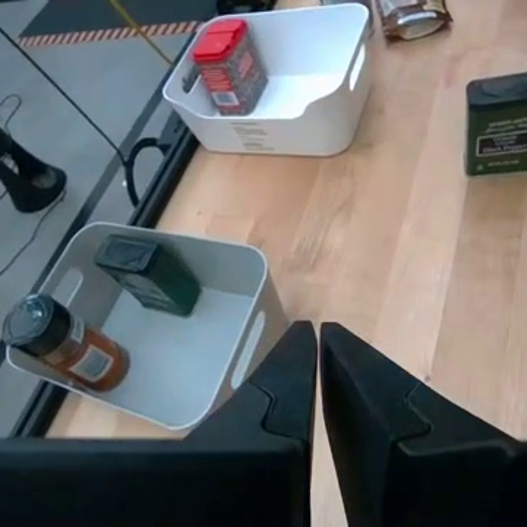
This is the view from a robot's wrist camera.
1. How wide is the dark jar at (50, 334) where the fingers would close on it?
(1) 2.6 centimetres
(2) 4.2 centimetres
(2) 4.2 centimetres
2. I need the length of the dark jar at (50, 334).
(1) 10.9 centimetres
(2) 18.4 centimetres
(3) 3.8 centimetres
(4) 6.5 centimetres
(1) 10.9 centimetres
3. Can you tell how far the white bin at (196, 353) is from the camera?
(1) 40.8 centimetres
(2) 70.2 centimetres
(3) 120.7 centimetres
(1) 40.8 centimetres
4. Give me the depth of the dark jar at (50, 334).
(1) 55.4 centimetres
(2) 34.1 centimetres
(2) 34.1 centimetres
